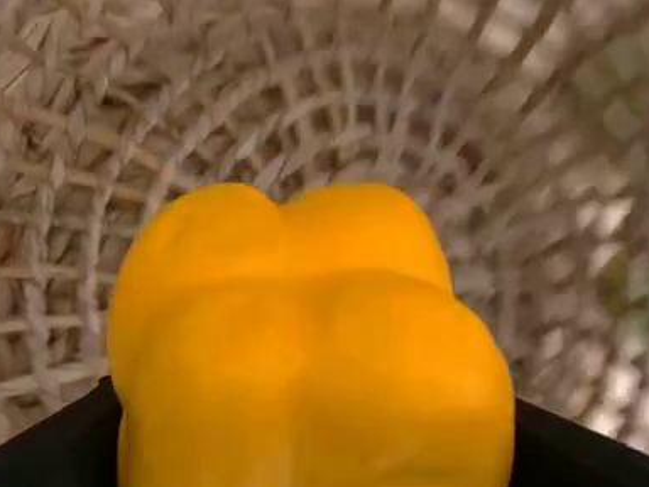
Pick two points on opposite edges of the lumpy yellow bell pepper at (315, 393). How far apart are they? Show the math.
True size ≈ 6.0 cm
Endpoints: (117, 393), (512, 393)
Apparent size = 512 - 117 = 395 px
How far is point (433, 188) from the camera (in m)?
0.264
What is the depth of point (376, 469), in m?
0.074
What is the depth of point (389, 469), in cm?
7.4
